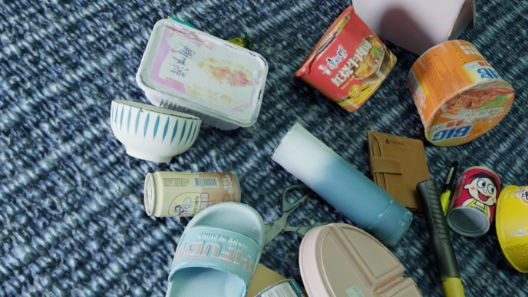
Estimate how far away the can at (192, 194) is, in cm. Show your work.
Edges: (143, 194), (240, 194)
Actual size across the view ≈ 12.6 cm
Size in pixels = 240 − 143 = 97 px
Focal length ≈ 700 px
Depth = focal length × actual size ÷ size in pixels = 700 × 12.6 ÷ 97 = 90.9 cm
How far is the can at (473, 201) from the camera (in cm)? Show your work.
Edges: (484, 167), (463, 235)
Actual size across the view ≈ 11.0 cm
Size in pixels = √((484 − 463)² + (235 − 167)²) = 71 px
Depth = focal length × actual size ÷ size in pixels = 700 × 11.0 ÷ 71 = 108.5 cm
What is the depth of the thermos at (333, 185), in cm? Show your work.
Edges: (281, 138), (403, 234)
Actual size across the view ≈ 22.1 cm
Size in pixels = √((403 − 281)² + (234 − 138)²) = 155 px
Depth = focal length × actual size ÷ size in pixels = 700 × 22.1 ÷ 155 = 99.8 cm
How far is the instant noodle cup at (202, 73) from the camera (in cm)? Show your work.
Edges: (143, 54), (262, 100)
Actual size across the view ≈ 18.2 cm
Size in pixels = √((262 − 143)² + (100 − 54)²) = 128 px
Depth = focal length × actual size ÷ size in pixels = 700 × 18.2 ÷ 128 = 99.5 cm
